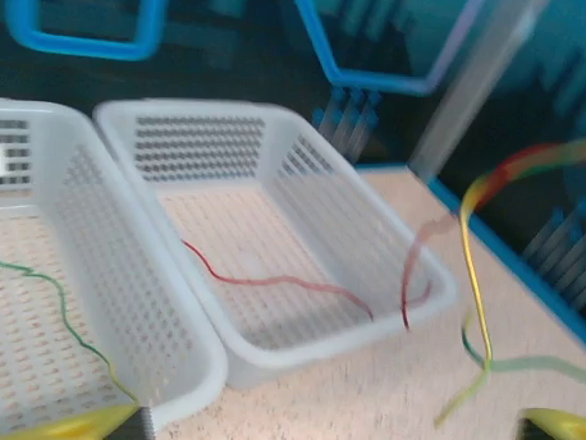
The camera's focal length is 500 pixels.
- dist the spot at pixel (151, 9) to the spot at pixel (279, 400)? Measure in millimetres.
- 403 millimeters
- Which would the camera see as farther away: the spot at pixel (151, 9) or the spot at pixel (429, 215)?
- The spot at pixel (429, 215)
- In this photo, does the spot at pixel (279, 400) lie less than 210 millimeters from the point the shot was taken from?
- No
